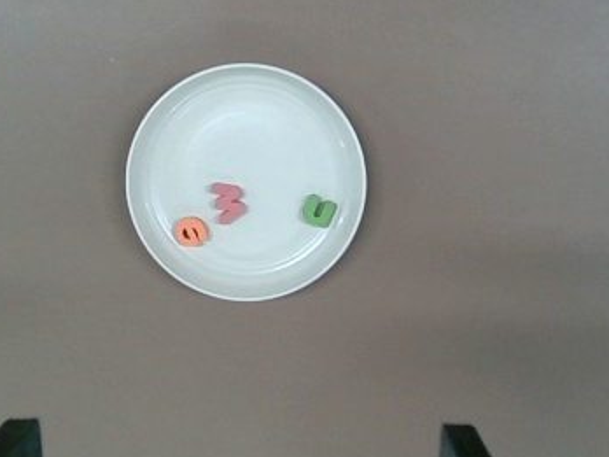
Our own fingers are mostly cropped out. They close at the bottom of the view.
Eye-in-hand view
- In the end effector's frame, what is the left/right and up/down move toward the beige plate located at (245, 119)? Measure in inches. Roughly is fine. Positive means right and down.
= [-1, -3]
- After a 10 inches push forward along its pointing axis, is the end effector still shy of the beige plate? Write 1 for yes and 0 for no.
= 1
